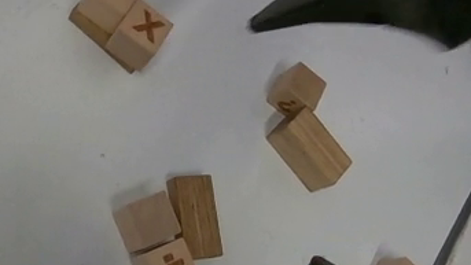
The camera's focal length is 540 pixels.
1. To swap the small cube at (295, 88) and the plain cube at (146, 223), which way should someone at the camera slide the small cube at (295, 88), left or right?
left
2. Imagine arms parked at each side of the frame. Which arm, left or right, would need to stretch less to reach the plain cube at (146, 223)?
left
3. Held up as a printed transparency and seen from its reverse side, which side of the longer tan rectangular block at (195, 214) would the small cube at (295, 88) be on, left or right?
left
